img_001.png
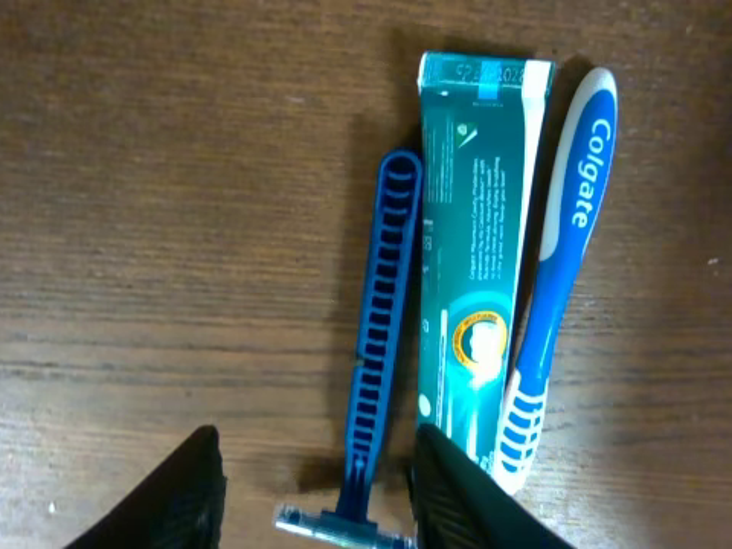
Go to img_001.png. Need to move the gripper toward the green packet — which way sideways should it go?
right
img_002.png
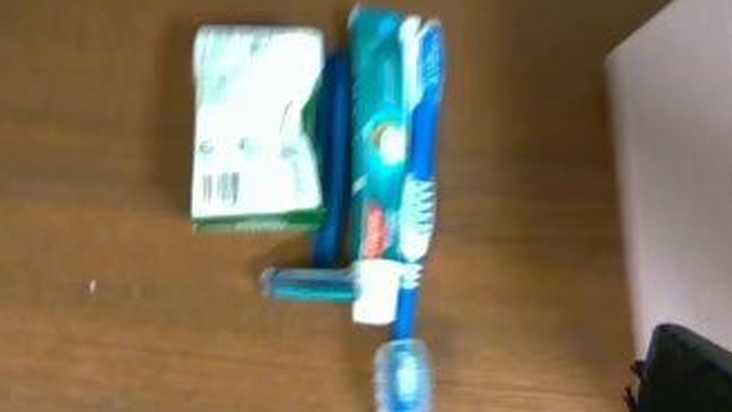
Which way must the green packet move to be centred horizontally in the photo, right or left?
right
